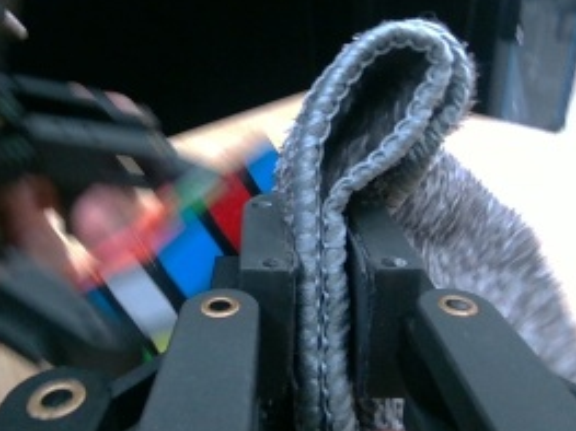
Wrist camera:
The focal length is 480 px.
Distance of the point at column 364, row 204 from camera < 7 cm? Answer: No
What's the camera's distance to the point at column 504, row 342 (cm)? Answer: 6.4 cm
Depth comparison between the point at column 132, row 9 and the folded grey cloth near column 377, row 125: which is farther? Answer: The point at column 132, row 9
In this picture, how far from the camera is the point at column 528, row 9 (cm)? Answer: 160.3 cm
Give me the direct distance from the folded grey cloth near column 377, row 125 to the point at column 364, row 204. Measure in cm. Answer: 1.6 cm
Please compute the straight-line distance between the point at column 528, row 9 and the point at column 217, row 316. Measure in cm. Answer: 187.8 cm
